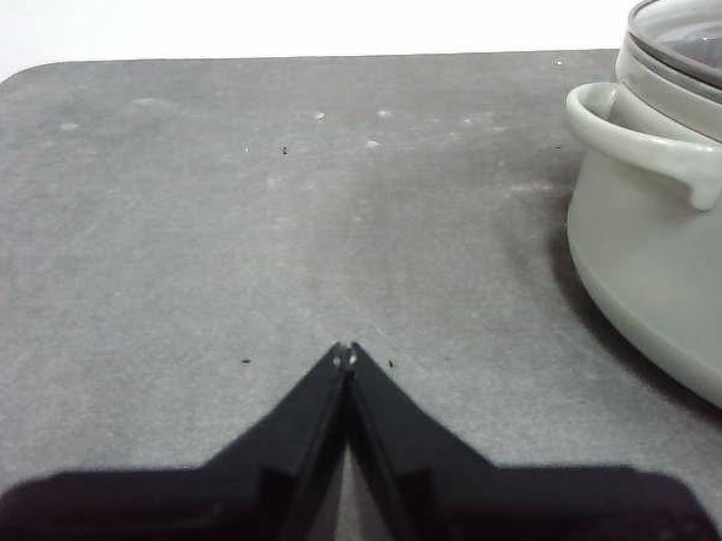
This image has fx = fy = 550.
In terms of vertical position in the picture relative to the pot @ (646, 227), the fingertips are further down.
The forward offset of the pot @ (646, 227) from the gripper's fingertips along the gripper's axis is 115 millimetres.
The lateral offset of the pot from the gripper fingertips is 124 millimetres right.
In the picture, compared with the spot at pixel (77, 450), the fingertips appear higher.
